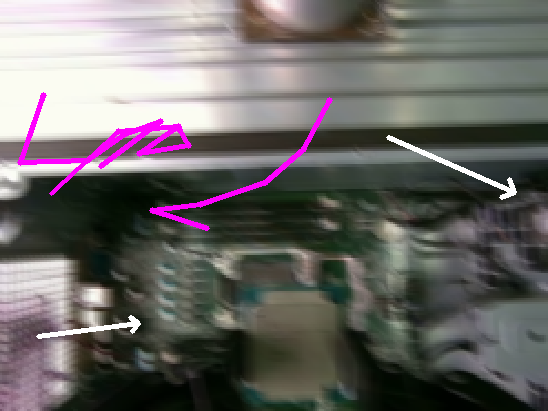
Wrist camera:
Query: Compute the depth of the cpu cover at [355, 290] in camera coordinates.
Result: 31.4 cm
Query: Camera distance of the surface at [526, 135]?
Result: 17.4 cm
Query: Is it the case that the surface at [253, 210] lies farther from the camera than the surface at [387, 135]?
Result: yes
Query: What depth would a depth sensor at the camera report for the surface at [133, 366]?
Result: 31.0 cm
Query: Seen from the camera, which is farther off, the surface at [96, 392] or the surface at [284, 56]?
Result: the surface at [284, 56]
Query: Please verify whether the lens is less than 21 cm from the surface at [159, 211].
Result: no
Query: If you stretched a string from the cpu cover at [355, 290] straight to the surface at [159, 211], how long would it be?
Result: 20.0 cm
